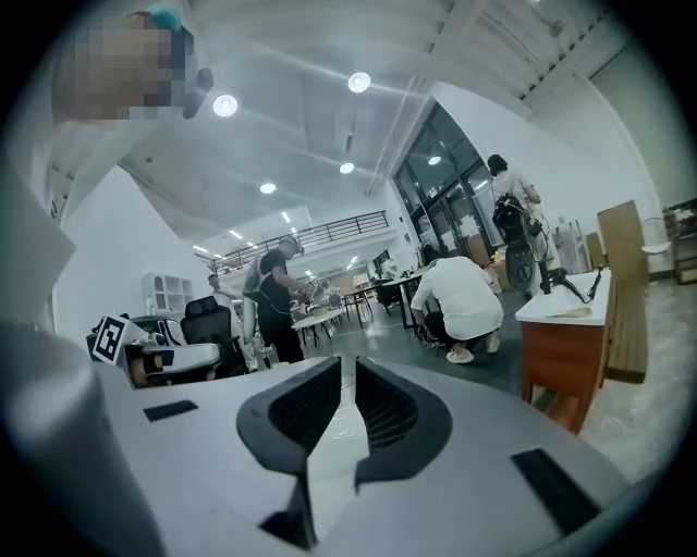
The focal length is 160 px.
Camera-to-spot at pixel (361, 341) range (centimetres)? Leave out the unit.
244
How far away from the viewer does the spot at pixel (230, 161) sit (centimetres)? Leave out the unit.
363
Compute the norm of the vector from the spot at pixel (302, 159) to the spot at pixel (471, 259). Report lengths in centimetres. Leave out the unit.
576
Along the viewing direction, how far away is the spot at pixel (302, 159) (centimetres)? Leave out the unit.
449
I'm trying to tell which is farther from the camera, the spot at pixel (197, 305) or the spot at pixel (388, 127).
spot at pixel (388, 127)
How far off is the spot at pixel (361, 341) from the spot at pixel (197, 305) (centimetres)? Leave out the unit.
217
